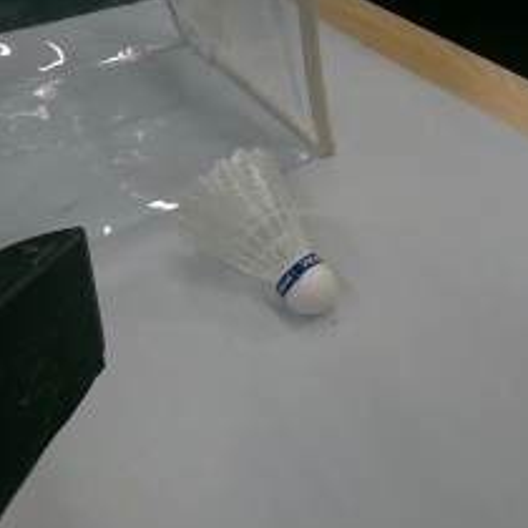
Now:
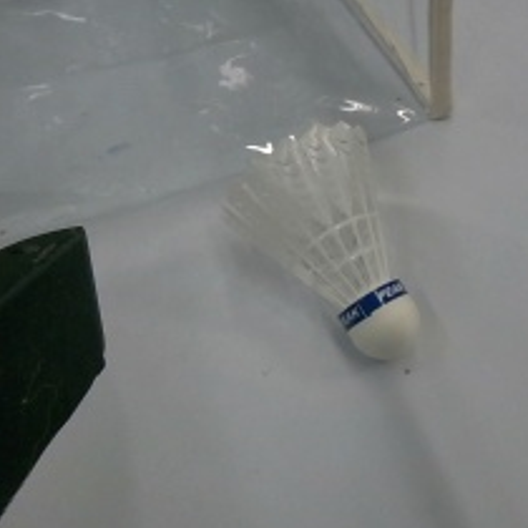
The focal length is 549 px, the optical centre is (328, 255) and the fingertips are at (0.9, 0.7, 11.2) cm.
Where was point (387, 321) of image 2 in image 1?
[312, 282]
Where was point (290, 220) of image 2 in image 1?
[230, 217]
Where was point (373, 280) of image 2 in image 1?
[297, 255]
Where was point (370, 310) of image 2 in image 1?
[299, 274]
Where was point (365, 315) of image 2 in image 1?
[296, 279]
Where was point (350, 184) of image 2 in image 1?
[270, 189]
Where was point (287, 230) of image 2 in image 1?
[229, 226]
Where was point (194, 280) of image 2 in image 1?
[154, 288]
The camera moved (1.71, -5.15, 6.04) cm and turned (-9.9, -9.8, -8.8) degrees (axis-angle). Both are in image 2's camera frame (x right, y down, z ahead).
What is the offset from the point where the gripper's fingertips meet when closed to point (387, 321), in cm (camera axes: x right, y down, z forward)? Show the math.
Match in image 1: (312, 282)
Lens distortion: small
With the camera's turn undone = (312, 282) rotated by (9.9, 9.8, 8.8) degrees = (410, 191)
Shift in y = 191 − 321 = -130 px
Pixels from centre = 191 − 255 = -64 px
Depth = (focal length × move down − pixels from centre × move ahead) ÷ shift = (549 × (-5.15) − (-64) × 6.04) ÷ (-130) = (-2827.35 − (-386.56)) ÷ (-130) = -2440.79 ÷ (-130) = 18.8 cm
Right of the camera = (x − centre x) × depth ÷ focal length = (387 − 328) × 18.8 ÷ 549 = 2.0 cm
Down from the camera = (y − centre y) × depth ÷ focal length = (321 − 255) × 18.8 ÷ 549 = 2.3 cm
Offset = (right, down, depth) − fingertips = (2.0, 2.3, 18.8) − (0.9, 0.7, 11.2) = (1.1, 1.6, 7.6) cm
Between the fingers? no
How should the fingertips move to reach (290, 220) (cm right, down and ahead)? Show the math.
Match in image 1: (230, 217)
Lens distortion: small
With the camera's turn undone = (230, 217) rotated by (9.9, 9.8, 8.8) degrees = (338, 113)
Shift in y = 113 − 220 = -107 px
Pixels from centre = 113 − 255 = -142 px
Depth = (focal length × move down − pixels from centre × move ahead) ÷ shift = (549 × (-5.15) − (-142) × 6.04) ÷ (-107) = (-2827.35 − (-857.68)) ÷ (-107) = -1969.67 ÷ (-107) = 18.4 cm
Right of the camera = (x − centre x) × depth ÷ focal length = (290 − 328) × 18.4 ÷ 549 = -1.3 cm
Down from the camera = (y − centre y) × depth ÷ focal length = (220 − 255) × 18.4 ÷ 549 = -1.2 cm
Offset = (right, down, depth) − fingertips = (-1.3, -1.2, 18.4) − (0.9, 0.7, 11.2) = (-2.2, -1.9, 7.2) cm
Between the fingers? no
